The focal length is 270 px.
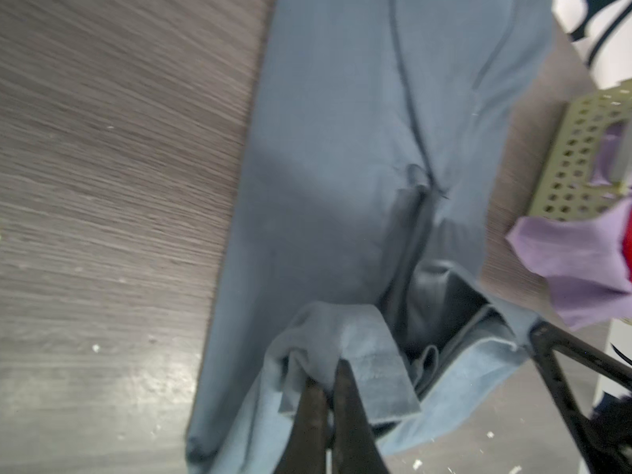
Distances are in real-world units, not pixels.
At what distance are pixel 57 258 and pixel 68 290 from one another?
0.016 metres

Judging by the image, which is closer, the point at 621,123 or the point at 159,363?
the point at 159,363

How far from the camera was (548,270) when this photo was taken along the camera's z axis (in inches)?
13.27

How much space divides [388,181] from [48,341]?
22.6cm

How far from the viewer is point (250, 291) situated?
17.7 cm

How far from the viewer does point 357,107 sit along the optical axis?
7.67 inches

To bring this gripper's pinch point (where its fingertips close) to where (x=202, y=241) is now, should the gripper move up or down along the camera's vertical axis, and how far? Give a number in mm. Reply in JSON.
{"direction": "up", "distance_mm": 45}

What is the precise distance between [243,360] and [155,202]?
108 millimetres

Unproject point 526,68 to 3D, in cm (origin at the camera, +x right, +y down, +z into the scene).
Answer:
(21.6, -16.1, 25.7)

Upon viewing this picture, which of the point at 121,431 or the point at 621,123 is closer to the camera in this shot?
the point at 121,431

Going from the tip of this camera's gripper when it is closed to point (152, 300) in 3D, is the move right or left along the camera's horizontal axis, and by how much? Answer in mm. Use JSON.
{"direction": "left", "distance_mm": 94}

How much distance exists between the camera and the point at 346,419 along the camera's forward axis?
0.068m

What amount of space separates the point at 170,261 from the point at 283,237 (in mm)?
68

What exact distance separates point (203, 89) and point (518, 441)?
554mm

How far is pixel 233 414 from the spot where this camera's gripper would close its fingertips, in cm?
12.2

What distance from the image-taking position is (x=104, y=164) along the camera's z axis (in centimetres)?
13.6

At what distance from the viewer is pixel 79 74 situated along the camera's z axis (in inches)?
5.03

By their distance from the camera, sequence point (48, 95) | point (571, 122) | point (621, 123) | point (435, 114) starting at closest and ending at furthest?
1. point (48, 95)
2. point (435, 114)
3. point (621, 123)
4. point (571, 122)

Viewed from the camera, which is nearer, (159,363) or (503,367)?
(159,363)

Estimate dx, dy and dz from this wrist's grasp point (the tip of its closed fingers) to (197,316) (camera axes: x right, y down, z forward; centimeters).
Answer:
(-7.4, -0.3, 7.0)

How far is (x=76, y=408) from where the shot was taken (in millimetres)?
145

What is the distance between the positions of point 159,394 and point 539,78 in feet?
1.572

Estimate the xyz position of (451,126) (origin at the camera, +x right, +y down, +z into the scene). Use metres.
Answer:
(0.128, -0.097, 0.241)

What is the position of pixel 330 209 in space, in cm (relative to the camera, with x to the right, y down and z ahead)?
(1.1, -1.9, 19.5)

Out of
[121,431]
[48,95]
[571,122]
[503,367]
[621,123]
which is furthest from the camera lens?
[571,122]

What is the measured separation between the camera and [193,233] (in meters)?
0.158

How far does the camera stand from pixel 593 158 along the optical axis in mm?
287
